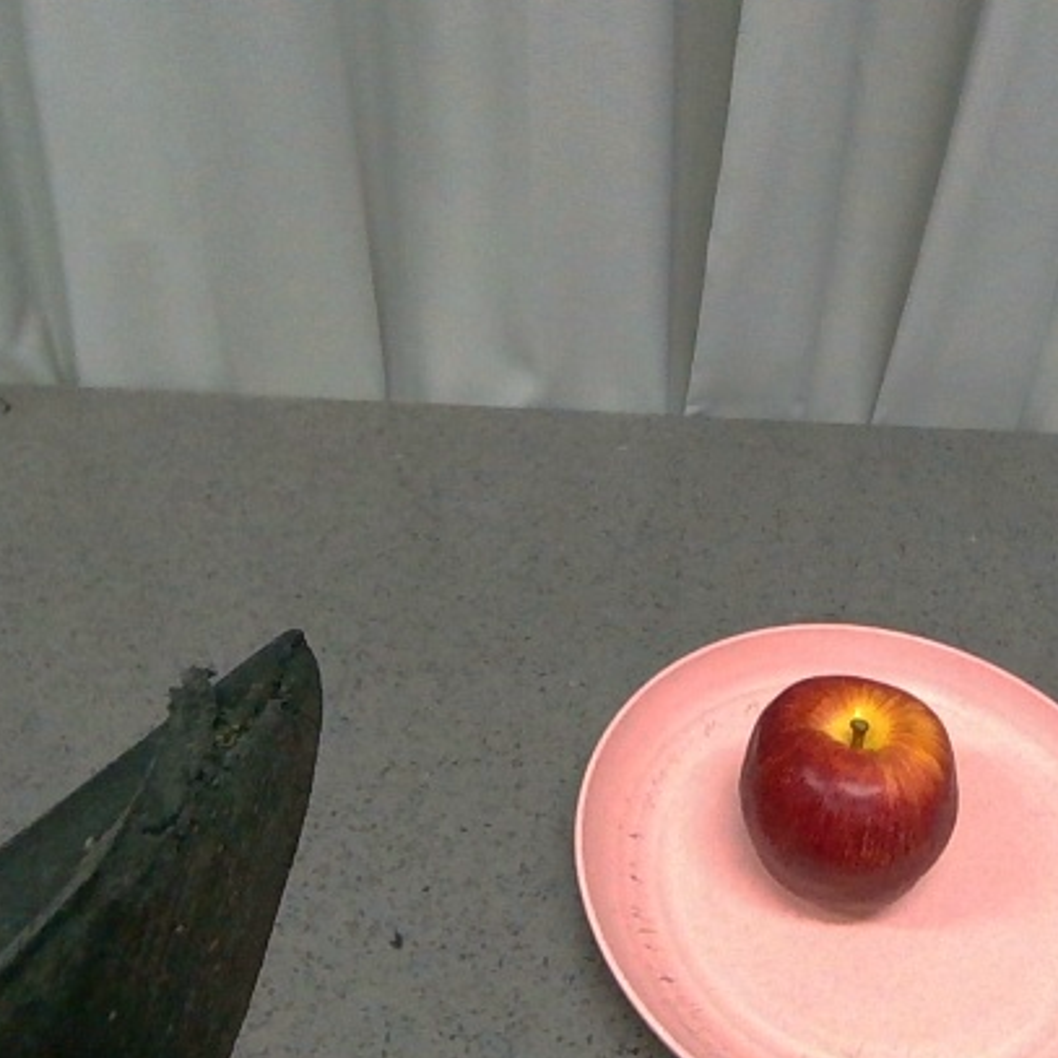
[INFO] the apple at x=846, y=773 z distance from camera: 0.353m
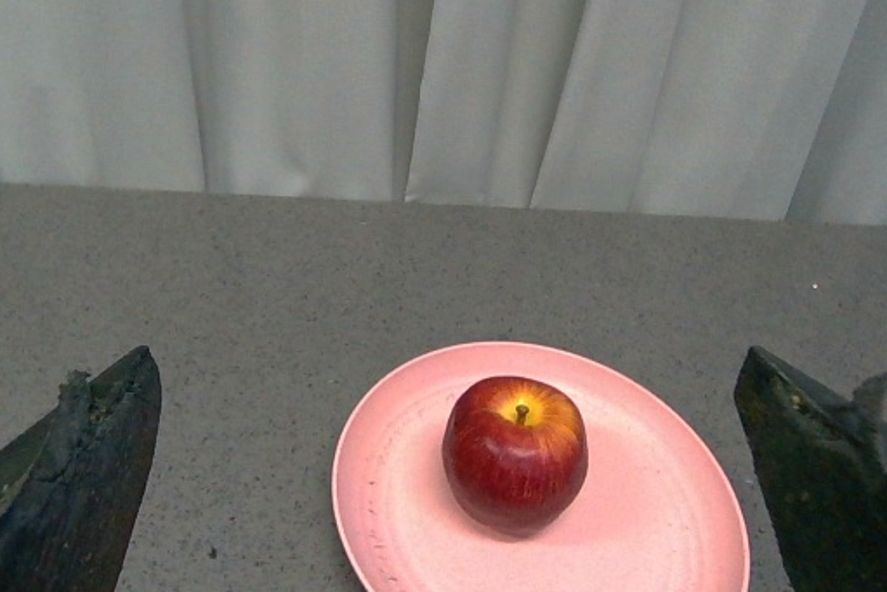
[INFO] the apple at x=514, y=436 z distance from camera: 0.354m
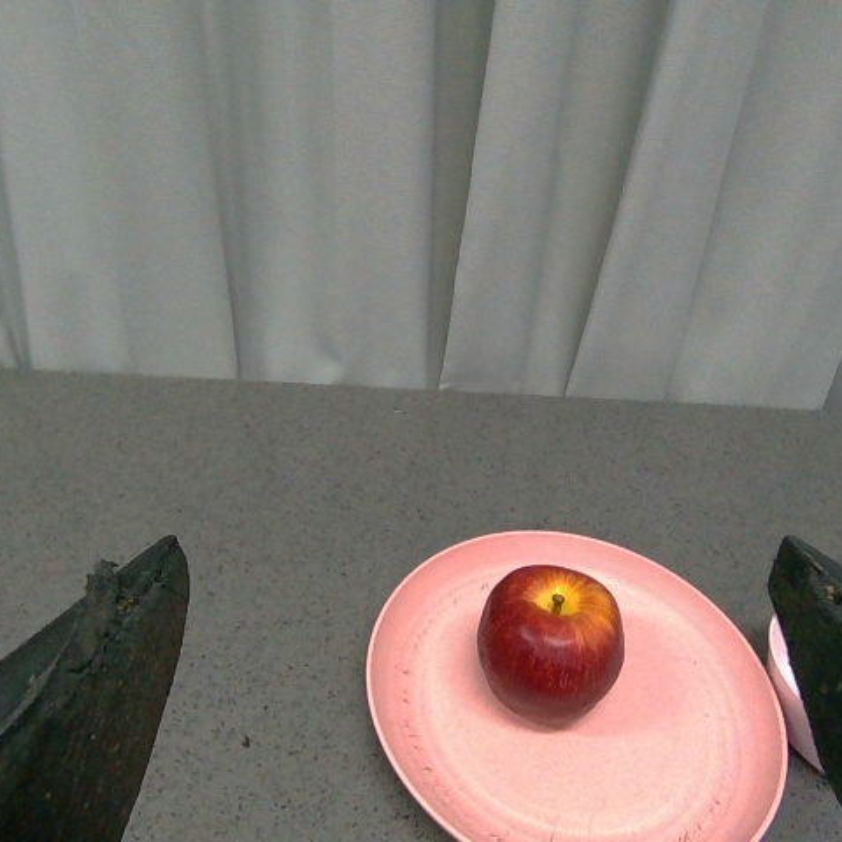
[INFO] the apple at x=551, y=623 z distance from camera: 0.356m
